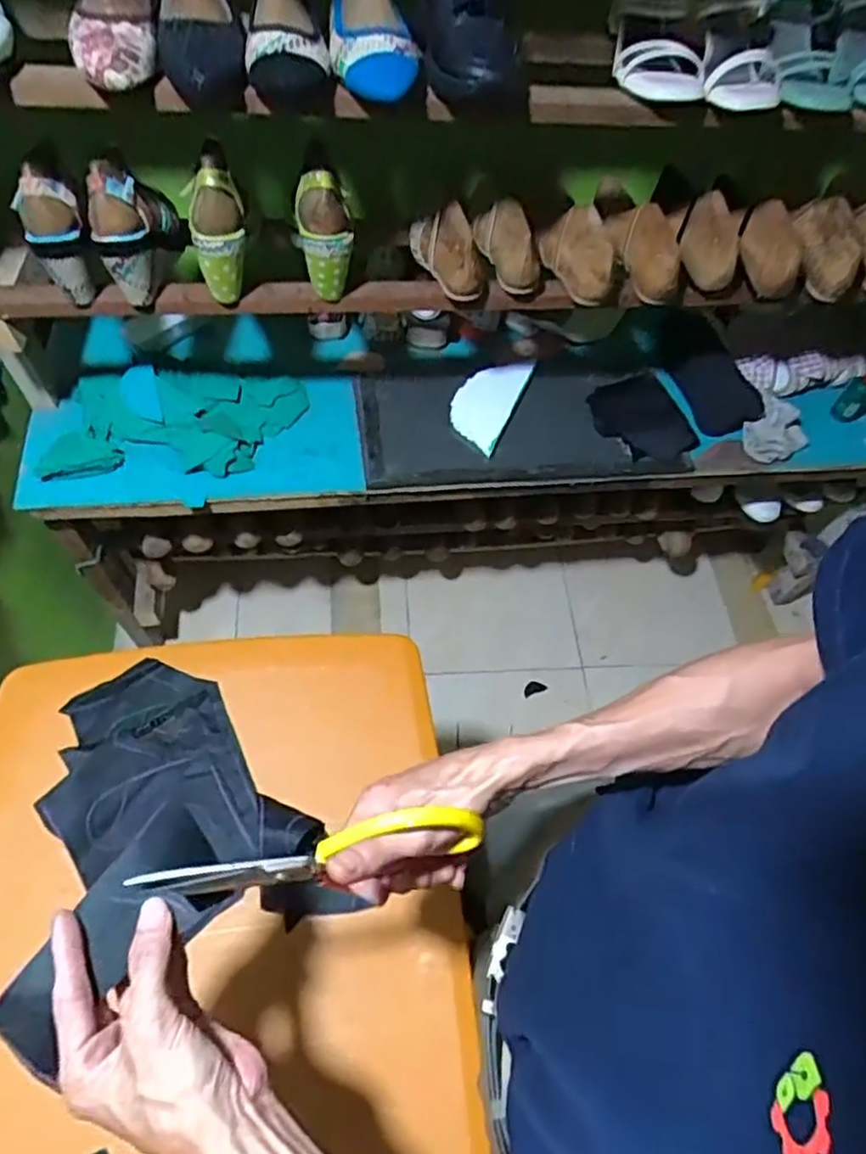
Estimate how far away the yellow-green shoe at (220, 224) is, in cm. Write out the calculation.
Edges: (217, 142), (217, 303)
True size across the line of sight ≈ 19.1 cm
Size in the image = 303 - 142 = 161 px
Focal length ≈ 670 px
Distance from the camera = focal length * true size / size in the image = 670 * 19.1 / 161 = 79.5 cm
